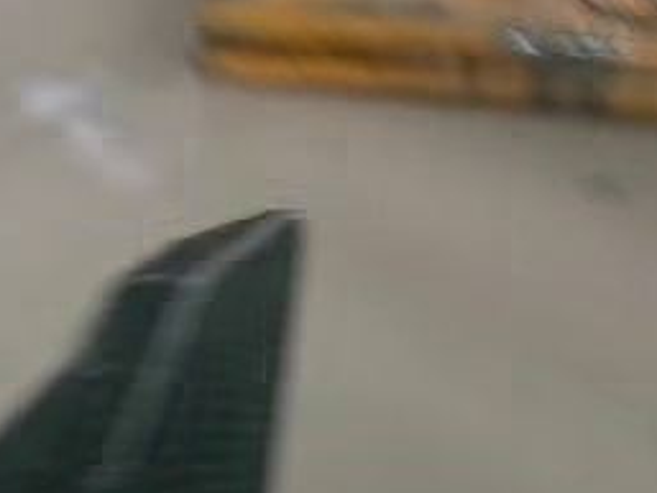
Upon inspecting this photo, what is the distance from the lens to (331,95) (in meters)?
0.268

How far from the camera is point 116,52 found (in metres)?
0.280

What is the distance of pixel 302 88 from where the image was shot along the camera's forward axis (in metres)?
0.271

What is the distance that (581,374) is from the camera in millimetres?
192

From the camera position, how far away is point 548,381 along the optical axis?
0.625 feet

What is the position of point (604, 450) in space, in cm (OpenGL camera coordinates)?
(4.9, -3.7, -17.8)

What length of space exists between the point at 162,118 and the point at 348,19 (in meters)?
0.052

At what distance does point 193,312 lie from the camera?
0.076 meters

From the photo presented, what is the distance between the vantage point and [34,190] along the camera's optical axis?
23.3 centimetres

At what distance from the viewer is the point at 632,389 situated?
189 millimetres

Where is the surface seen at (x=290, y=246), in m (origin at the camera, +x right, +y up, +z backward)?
(-0.004, 0.000, -0.105)

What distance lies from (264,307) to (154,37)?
0.208m

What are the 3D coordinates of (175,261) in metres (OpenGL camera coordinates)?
(-0.012, -0.001, -0.087)

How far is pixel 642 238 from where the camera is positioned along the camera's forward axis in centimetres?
22.5

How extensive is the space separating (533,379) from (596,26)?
11.1cm
